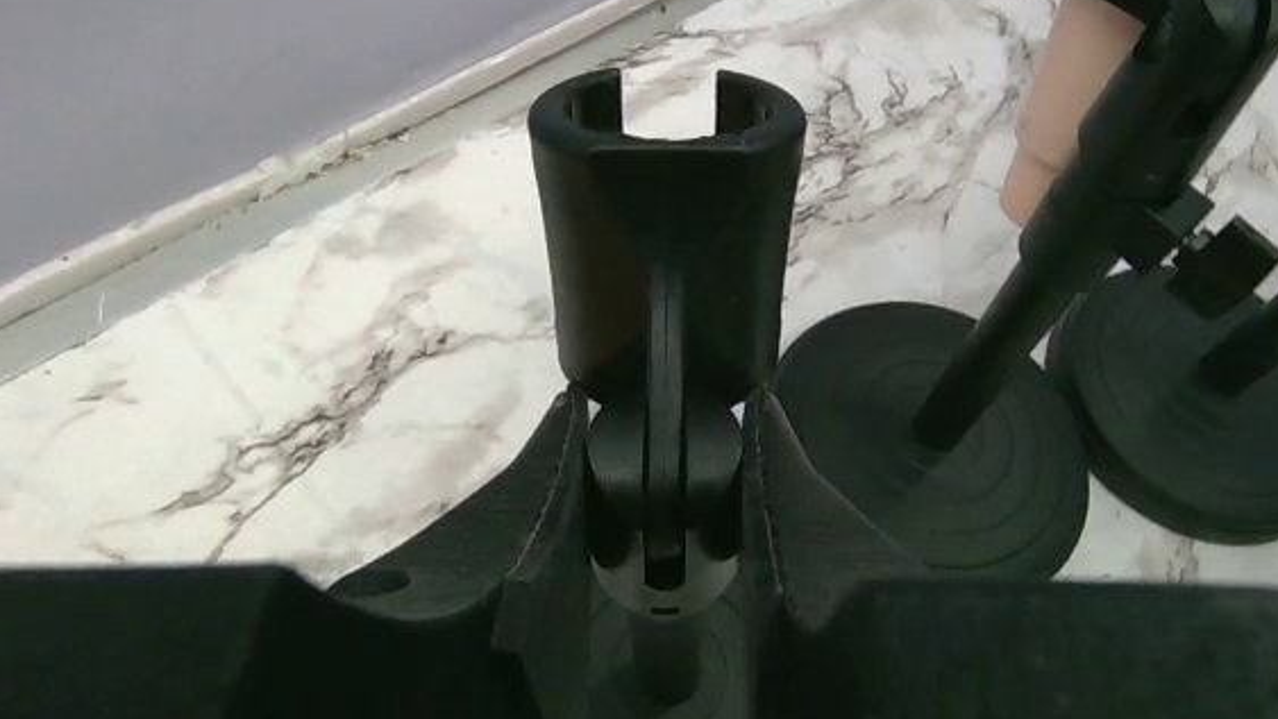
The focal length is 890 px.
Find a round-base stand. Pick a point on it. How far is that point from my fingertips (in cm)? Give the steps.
Where the fingertips would meet: pixel (675, 416), depth ≈ 14.9 cm
Round-base stand: pixel (988, 509), depth ≈ 28.1 cm
Ahead = object depth - fingertip depth = 28.1 - 14.9 = 13.2 cm
Right of the fingertips ≈ 9.3 cm
Down from the fingertips ≈ 4.6 cm
Straight-line distance = √(ahead² + right² + down²) = √(13.2² + 9.3² + 4.6²) = 16.8 cm
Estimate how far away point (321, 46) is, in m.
0.34
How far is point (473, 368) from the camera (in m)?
0.31
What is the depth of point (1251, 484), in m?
0.30
